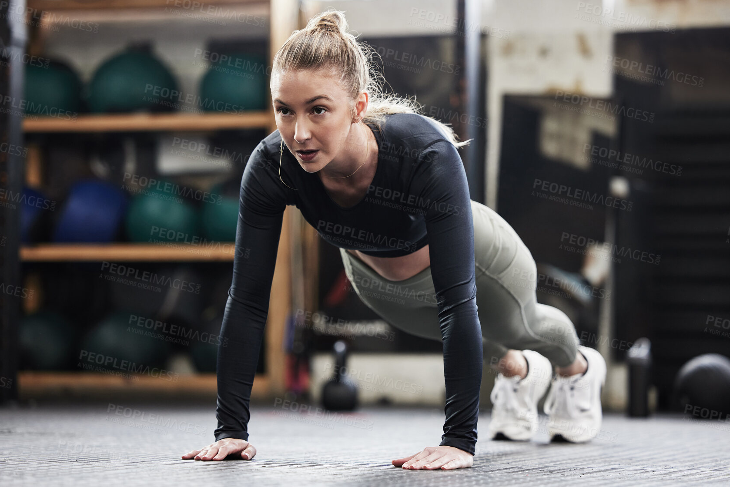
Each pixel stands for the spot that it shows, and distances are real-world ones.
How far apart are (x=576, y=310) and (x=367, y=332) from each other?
109 cm

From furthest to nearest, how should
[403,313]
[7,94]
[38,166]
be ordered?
[38,166]
[7,94]
[403,313]

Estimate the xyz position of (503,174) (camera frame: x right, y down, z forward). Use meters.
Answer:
(0.70, -0.35, 7.43)

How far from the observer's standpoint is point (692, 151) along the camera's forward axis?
7278 millimetres

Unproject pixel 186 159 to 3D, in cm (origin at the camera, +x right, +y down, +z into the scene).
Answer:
(-98, -47, 813)

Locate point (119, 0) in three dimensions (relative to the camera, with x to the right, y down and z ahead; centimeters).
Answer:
(-129, -128, 775)

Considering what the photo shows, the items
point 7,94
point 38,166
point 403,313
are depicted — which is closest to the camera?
point 403,313

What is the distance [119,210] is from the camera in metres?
7.39

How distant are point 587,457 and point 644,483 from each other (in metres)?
0.84

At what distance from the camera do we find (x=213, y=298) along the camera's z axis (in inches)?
306

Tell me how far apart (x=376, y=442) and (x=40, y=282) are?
4416 millimetres

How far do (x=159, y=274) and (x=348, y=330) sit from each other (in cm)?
114

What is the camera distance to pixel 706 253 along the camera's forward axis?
7235mm

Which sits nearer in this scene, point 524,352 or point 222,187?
point 524,352

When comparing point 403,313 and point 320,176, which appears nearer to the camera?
point 320,176

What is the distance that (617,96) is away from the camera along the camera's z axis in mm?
7353

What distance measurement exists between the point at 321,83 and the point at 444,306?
19.8 inches

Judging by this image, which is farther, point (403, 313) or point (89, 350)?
point (89, 350)

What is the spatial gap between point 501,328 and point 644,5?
13.8 ft

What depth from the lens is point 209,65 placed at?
805 cm

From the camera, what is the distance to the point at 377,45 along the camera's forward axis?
25.2 ft

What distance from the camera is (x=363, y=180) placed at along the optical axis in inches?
119

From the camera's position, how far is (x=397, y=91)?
7535 millimetres
